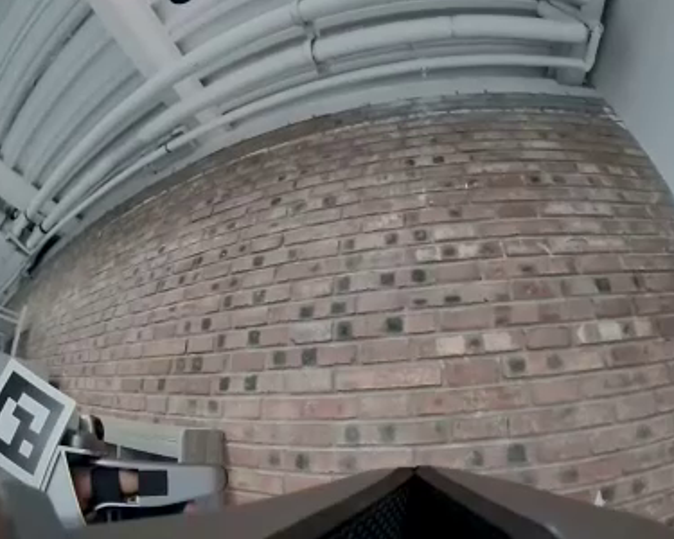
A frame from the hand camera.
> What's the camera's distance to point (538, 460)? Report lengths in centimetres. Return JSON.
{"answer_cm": 33.0}
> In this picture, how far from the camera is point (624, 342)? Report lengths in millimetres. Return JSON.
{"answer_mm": 364}
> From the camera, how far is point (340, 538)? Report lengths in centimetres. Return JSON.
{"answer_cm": 5.1}
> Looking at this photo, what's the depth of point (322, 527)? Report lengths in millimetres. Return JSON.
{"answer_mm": 52}
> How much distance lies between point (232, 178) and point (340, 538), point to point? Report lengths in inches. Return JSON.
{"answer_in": 49.8}
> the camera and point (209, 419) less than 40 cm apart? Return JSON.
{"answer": false}
